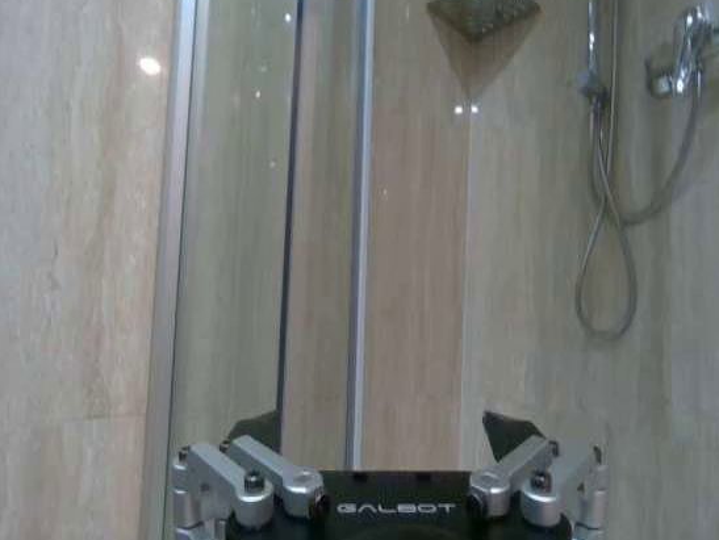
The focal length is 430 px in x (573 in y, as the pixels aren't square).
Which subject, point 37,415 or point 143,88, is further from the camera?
point 143,88

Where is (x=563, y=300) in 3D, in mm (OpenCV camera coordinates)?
(495, 55, 1032)

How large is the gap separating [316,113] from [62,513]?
59.4 cm

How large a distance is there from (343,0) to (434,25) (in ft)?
2.76

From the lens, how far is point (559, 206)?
3.491 feet

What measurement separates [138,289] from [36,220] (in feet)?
0.51

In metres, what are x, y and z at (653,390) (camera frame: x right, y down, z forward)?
(0.611, 0.188, 0.876)

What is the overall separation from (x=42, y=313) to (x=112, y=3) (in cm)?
38.3

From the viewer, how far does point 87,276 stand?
664 millimetres

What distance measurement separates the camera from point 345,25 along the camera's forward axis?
45.1 cm

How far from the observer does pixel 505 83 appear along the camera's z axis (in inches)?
47.75

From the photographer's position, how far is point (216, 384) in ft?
2.53

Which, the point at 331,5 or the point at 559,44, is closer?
the point at 331,5

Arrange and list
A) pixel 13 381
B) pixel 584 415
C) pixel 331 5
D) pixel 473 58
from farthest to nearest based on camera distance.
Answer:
pixel 473 58 → pixel 584 415 → pixel 13 381 → pixel 331 5

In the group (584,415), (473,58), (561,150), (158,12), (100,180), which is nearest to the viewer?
(100,180)

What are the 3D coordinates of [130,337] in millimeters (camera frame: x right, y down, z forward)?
(-374, 82, 700)

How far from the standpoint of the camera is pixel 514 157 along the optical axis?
3.833ft

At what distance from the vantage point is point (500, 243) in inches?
46.29

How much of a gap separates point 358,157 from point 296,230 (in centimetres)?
9.0

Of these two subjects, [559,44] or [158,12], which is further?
[559,44]

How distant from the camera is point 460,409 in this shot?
3.993ft

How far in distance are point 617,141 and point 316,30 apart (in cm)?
82.3

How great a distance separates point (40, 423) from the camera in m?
0.62
